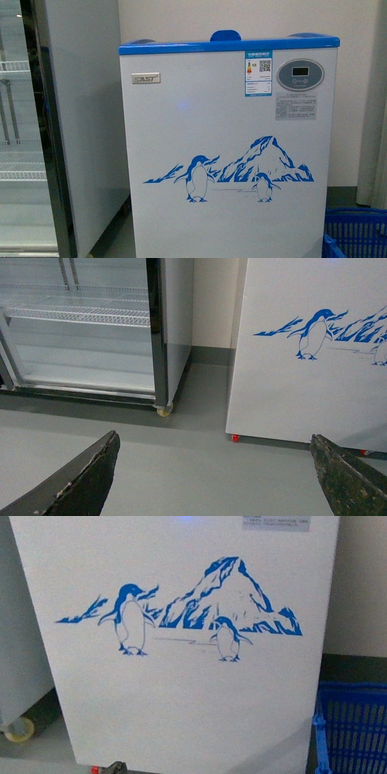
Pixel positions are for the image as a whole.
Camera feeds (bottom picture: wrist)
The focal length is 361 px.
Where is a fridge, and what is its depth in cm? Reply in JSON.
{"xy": [175, 628], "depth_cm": 63.1}
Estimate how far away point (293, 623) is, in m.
0.605
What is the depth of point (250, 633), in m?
0.620
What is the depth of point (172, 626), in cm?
63.0
